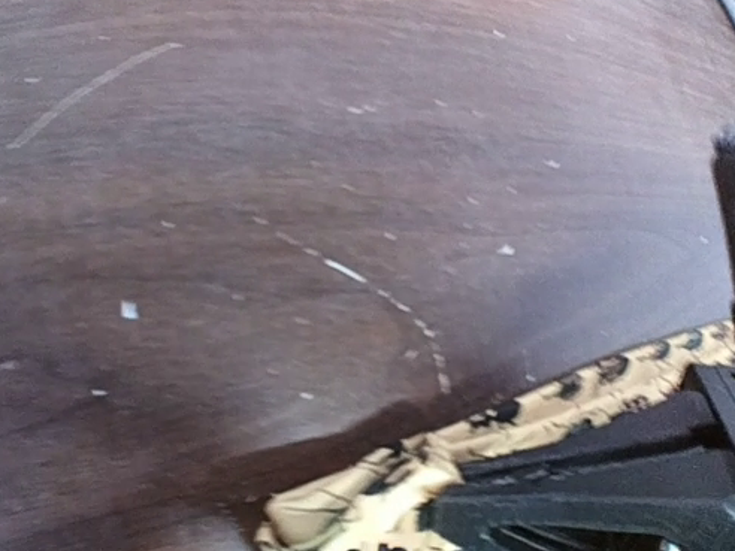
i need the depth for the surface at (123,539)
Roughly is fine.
4 in
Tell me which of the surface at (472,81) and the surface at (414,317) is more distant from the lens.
the surface at (472,81)
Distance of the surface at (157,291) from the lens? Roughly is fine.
5 in
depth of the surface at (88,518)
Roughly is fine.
4 in
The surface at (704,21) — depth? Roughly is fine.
12 in
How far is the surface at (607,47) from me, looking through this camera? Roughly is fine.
9 in
